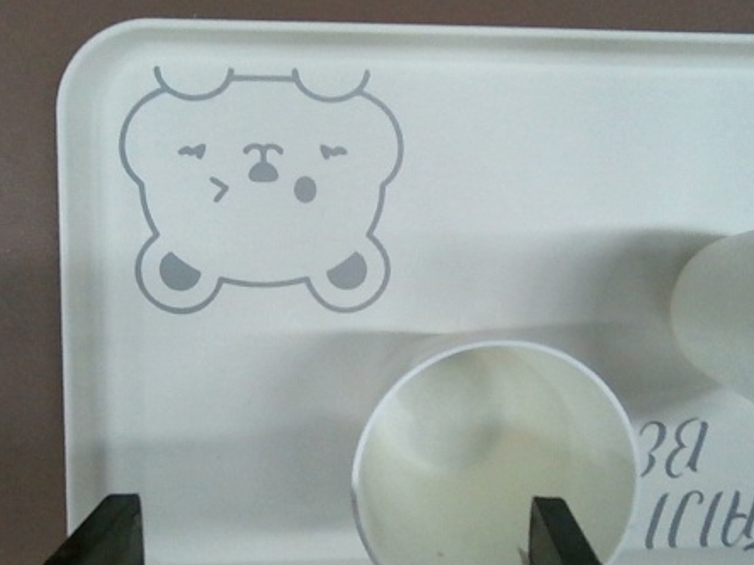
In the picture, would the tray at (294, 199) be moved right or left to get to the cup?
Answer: Right.
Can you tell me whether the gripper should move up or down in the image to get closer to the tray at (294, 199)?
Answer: Up.
